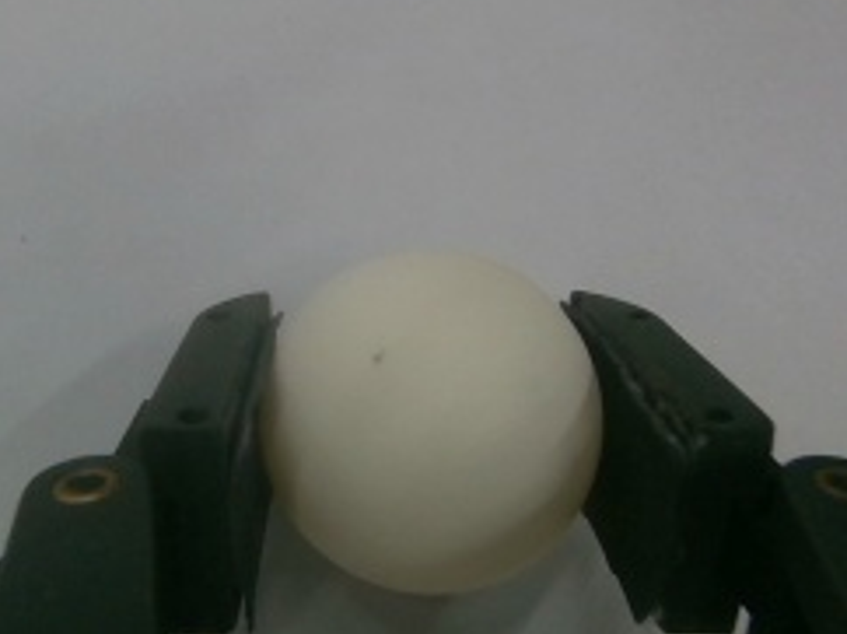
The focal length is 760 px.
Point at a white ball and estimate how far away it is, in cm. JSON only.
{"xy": [432, 397], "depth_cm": 6.4}
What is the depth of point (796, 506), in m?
0.061
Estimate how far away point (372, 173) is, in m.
0.140
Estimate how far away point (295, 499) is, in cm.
7.4
